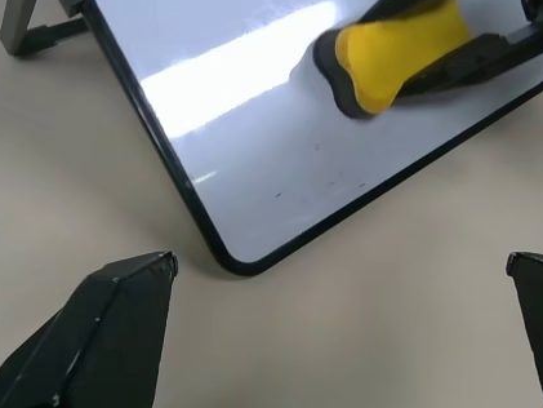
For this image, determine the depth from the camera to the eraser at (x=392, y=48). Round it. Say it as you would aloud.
Nineteen centimetres
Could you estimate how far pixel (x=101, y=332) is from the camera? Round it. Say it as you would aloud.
Seven centimetres
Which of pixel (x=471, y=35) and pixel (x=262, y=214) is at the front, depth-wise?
Pixel (x=262, y=214)
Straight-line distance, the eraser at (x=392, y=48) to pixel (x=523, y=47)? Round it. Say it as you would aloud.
Five centimetres
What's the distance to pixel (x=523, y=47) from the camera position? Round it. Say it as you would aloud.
Nineteen centimetres
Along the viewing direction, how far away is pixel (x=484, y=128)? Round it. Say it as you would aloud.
Twenty-three centimetres
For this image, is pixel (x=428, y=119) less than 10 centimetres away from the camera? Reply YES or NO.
NO
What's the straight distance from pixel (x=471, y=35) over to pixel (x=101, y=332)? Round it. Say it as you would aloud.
Twenty-one centimetres
